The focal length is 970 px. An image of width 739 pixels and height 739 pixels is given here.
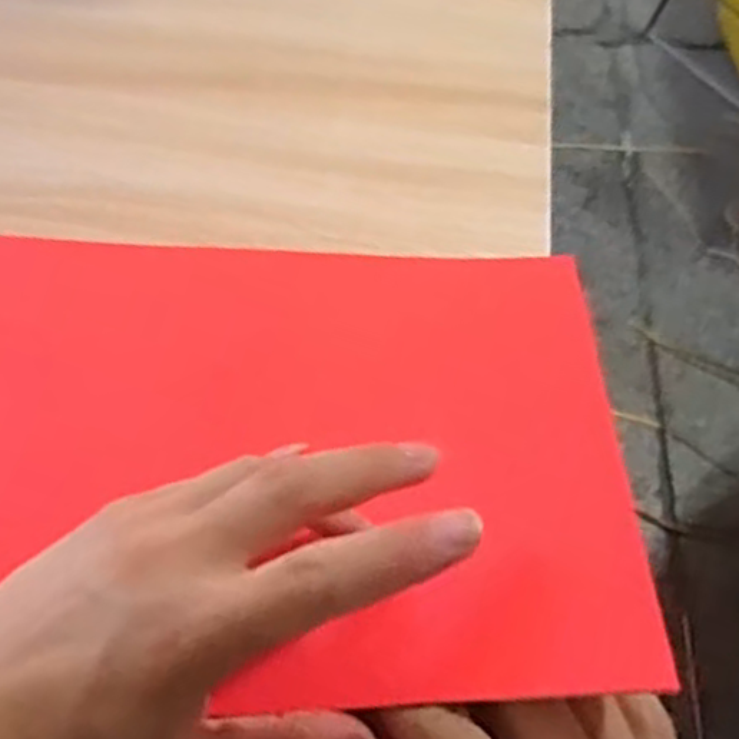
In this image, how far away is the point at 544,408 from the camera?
402 millimetres

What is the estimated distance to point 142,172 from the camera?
2.113 ft

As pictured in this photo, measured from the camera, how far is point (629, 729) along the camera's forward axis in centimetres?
33.4

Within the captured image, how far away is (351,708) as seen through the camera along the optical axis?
0.323 metres

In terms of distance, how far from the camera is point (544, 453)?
38.7 centimetres

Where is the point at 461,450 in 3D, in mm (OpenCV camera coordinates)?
(34, 30, 400)

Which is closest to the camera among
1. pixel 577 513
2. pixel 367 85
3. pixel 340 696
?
pixel 340 696

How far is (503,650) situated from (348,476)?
7.3cm

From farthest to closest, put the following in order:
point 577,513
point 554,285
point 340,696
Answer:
point 554,285
point 577,513
point 340,696

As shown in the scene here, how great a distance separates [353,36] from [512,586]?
0.501m

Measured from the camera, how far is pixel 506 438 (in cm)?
39.9

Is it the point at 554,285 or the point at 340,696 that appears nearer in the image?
the point at 340,696

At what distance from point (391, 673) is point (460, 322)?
6.42 inches

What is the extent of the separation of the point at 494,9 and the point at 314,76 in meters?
0.161

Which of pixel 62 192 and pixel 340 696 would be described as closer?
pixel 340 696

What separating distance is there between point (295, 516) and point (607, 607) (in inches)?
4.03

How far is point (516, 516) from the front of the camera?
14.66 inches

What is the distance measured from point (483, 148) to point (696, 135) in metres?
1.375

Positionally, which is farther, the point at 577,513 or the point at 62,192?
the point at 62,192

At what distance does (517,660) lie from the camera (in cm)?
32.9

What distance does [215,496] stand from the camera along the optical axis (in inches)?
12.34

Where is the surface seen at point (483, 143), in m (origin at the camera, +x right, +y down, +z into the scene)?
(0.077, -0.158, 0.682)

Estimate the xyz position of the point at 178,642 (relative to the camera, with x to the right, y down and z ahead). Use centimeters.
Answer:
(-5.6, 7.8, 28.7)
